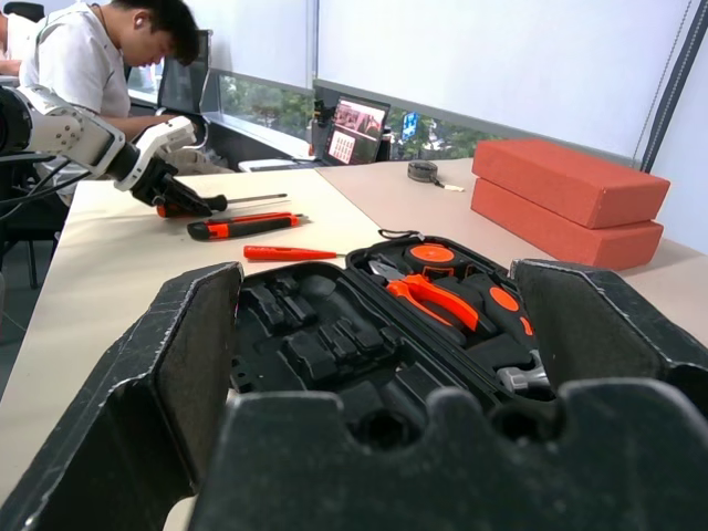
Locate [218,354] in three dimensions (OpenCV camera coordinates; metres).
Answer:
(-0.024, 0.017, 0.081)

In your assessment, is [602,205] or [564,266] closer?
[564,266]

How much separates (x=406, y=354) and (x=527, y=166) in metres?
0.37

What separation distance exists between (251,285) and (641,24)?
0.83 m

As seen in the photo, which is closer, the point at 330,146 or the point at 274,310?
the point at 274,310

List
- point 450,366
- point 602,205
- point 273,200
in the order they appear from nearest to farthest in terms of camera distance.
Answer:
point 450,366 < point 602,205 < point 273,200

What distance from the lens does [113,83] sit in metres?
1.09

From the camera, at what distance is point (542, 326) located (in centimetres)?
8.8

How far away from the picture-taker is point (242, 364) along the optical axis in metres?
0.31

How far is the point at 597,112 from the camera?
2.715ft

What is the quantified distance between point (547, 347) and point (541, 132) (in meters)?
0.97

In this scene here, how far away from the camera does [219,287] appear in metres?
0.09

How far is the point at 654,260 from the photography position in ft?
1.95

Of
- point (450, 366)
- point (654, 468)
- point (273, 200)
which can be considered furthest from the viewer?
point (273, 200)

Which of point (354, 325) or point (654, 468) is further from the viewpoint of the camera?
point (354, 325)

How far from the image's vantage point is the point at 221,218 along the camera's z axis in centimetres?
60.5

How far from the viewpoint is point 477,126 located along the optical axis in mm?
1085

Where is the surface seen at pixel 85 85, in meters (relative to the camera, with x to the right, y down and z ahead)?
(-0.619, -0.418, 1.011)

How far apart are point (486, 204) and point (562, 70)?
0.43 m

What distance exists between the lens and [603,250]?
50.7 cm

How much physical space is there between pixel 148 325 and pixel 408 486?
4.6 cm

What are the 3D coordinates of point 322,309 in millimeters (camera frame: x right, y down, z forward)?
(-24, 40, 390)

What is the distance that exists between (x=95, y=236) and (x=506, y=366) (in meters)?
0.47
